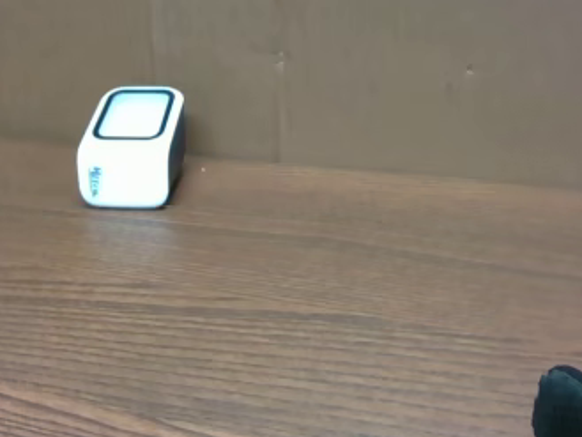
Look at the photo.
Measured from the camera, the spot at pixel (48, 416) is 0.329 m away.
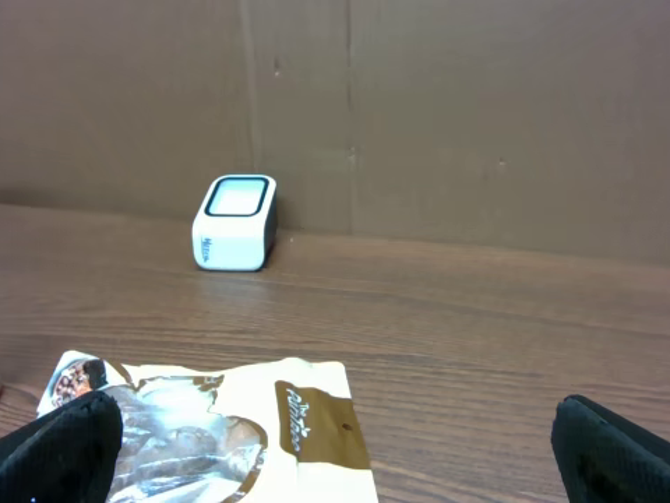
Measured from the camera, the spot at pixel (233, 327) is 0.450 m away.
